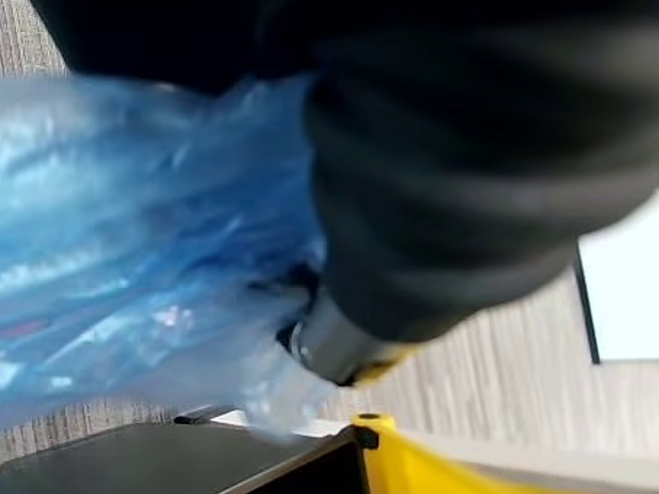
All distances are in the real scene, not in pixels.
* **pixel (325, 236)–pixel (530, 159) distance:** 4.1 centimeters
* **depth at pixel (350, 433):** 35.0 centimeters
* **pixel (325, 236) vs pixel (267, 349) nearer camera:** pixel (325, 236)
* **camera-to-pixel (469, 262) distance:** 8.3 centimeters
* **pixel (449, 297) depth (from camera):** 9.0 centimeters
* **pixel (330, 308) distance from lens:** 10.9 centimeters
